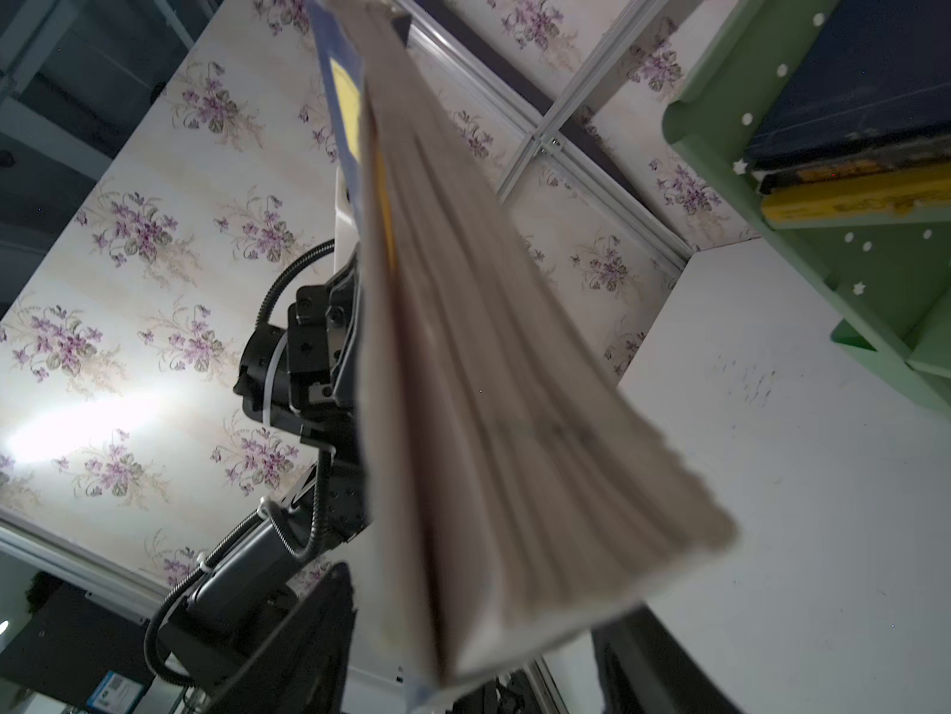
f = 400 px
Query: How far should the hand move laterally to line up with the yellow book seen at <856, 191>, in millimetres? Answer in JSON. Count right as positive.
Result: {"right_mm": 176}
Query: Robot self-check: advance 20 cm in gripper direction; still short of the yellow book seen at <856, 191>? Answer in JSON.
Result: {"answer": false}
